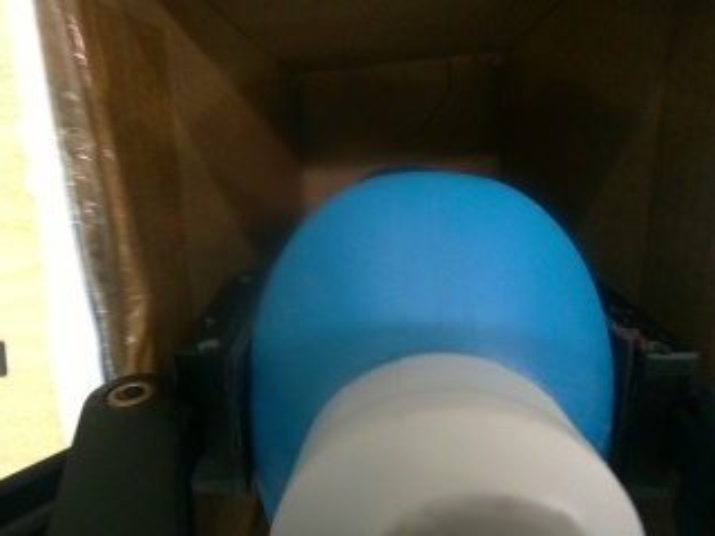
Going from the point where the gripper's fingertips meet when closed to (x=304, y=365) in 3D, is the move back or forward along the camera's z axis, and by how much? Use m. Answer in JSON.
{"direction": "back", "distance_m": 0.041}

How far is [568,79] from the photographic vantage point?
140 millimetres

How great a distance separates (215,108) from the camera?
0.117m

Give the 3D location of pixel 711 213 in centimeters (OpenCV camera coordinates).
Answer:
(6.0, -0.9, 8.1)

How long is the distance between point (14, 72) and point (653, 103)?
275 millimetres

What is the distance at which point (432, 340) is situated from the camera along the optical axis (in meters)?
0.068

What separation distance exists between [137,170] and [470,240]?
0.178 feet

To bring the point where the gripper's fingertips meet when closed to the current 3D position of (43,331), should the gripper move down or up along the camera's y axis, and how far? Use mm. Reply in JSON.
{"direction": "down", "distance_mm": 28}

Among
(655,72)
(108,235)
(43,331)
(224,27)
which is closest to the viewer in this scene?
(108,235)

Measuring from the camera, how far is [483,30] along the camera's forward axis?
0.561 ft

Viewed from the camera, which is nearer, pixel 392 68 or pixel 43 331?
pixel 392 68

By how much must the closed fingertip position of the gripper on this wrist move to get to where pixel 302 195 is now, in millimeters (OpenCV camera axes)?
(-37, -42, 118)

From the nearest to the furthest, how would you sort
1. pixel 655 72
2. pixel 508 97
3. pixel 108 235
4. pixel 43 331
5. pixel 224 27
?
pixel 108 235, pixel 655 72, pixel 224 27, pixel 508 97, pixel 43 331

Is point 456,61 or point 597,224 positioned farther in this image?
point 456,61

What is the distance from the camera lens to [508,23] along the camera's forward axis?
16.4 cm

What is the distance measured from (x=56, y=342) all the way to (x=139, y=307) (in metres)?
0.232

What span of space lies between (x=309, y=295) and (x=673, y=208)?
72mm

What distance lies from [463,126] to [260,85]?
0.104m

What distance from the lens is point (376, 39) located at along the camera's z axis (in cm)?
17.1

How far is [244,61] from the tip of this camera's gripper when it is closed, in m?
0.086

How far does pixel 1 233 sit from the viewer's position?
257mm

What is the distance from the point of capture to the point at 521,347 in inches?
2.74

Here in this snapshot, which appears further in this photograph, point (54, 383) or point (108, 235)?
point (54, 383)

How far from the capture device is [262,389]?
7.6 cm

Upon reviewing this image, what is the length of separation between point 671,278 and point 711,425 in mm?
24

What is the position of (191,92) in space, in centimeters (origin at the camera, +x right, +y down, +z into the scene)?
(-3.5, -3.7, 10.2)

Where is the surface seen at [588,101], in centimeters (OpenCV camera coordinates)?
(6.2, -4.5, 12.9)
